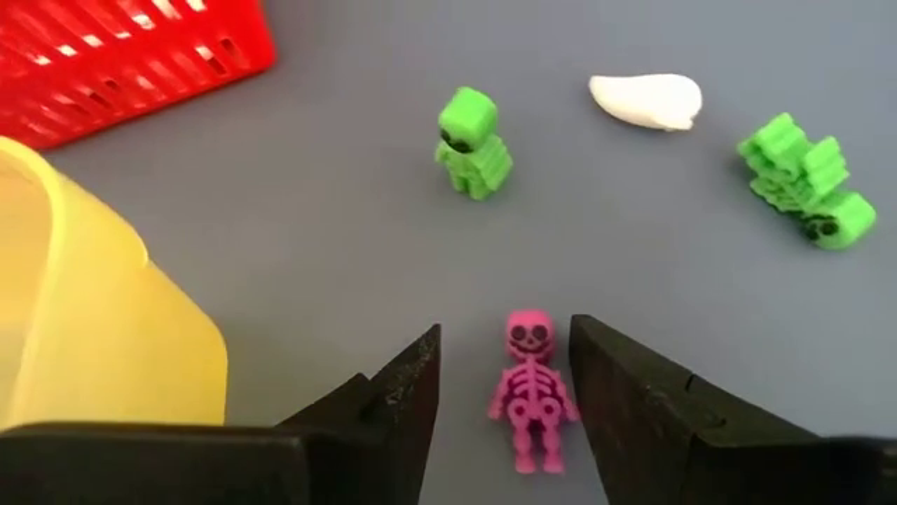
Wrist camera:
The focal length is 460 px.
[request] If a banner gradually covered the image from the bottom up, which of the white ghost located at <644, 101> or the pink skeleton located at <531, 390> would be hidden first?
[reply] the pink skeleton
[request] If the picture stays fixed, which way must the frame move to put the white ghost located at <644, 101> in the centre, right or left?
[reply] right
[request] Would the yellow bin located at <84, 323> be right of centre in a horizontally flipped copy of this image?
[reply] yes
